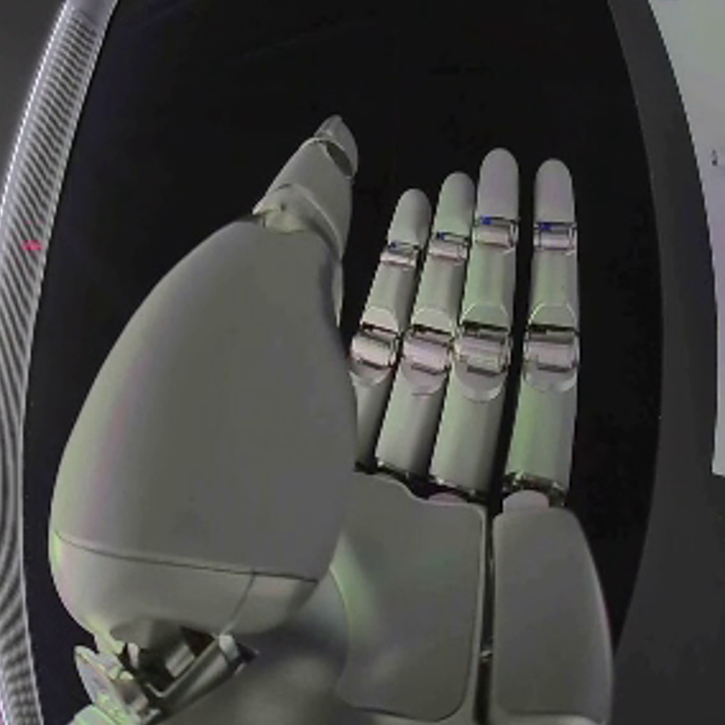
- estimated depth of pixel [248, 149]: 27.0 in.
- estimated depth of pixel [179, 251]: 28.7 in.
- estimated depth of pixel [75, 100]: 32.5 in.
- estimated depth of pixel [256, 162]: 26.9 in.
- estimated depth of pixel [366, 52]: 24.4 in.
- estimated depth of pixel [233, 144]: 27.4 in.
